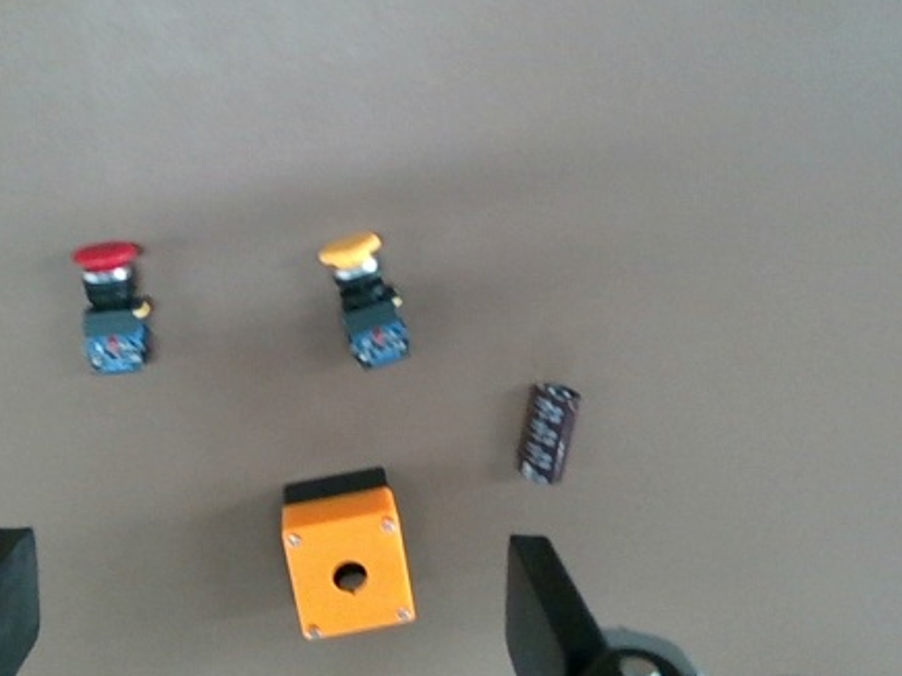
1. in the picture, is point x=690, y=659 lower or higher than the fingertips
Lower.
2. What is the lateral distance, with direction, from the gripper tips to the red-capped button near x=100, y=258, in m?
0.128 m left.
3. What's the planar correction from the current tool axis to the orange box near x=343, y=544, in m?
0.020 m right / 0.152 m down.
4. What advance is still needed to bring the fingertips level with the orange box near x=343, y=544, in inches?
12.4 in.
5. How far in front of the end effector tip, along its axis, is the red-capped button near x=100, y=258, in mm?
331 mm.
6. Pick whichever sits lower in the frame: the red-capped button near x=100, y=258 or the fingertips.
The fingertips.
